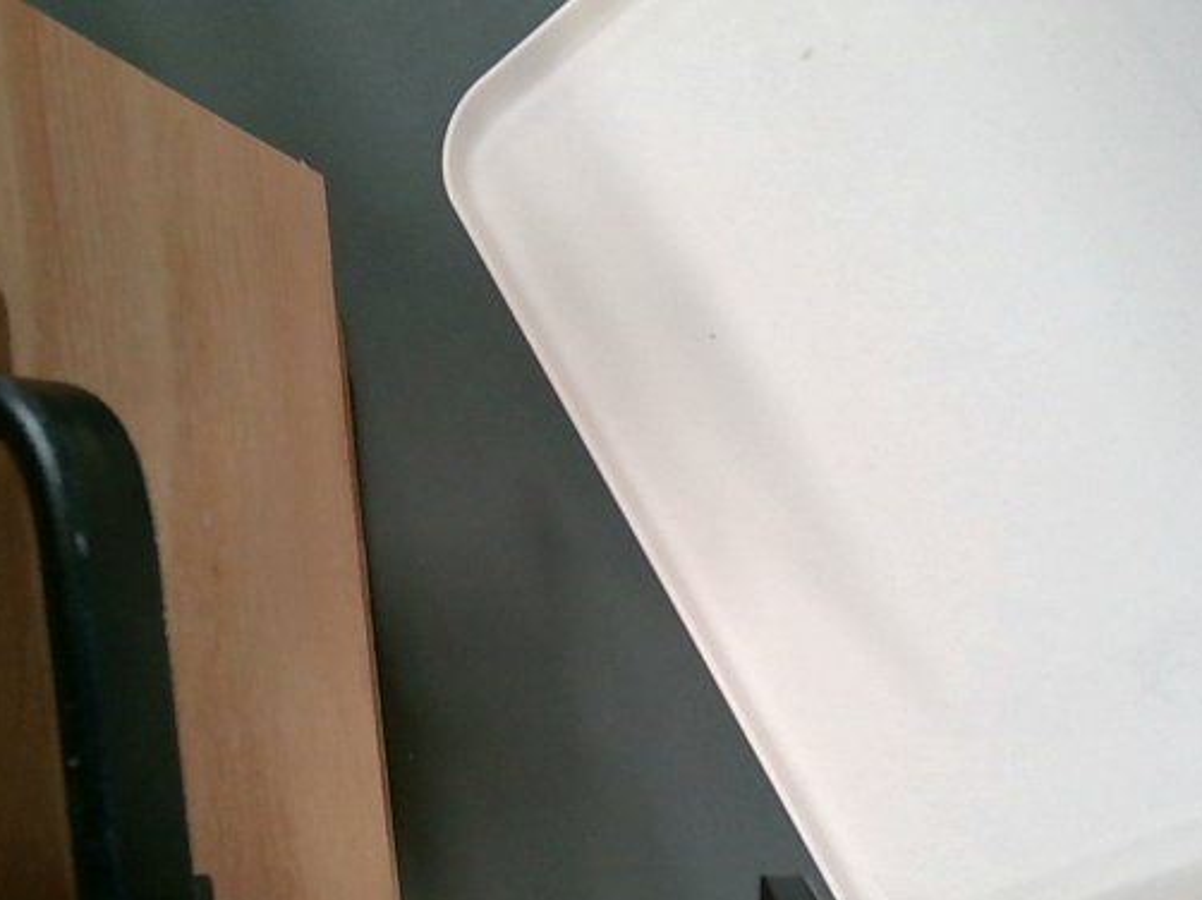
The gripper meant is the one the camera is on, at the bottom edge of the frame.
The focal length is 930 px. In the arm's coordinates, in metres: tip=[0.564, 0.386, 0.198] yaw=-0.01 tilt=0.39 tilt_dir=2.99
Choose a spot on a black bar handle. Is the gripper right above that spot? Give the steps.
Black bar handle: pixel (70, 444)
Where the gripper would land: (725, 675)
Gap right in the image ≈ -0.032 m
Gap up in the image ≈ 0.074 m
Image right, in the arm's axes = (cos(yaw), sin(yaw)) = (cos(-0.01), sin(-0.01)) = (1.000, -0.010)
Image up, in the arm's axes = (-sin(yaw), cos(yaw)) = (0.010, 1.000)
Move = gap right * image right + gap up * image up = -0.032 * (1.000, -0.010) + 0.074 * (0.010, 1.000) = (-0.031, 0.074) m
New position = tip + move = (0.564, 0.386) + (-0.031, 0.074) = (0.533, 0.460) m
Distance to move = sqrt((-0.031)^2 + 0.074^2) = 0.080 m
Lined up (within 0.02 m)? 0.080 >= 0.02, so no
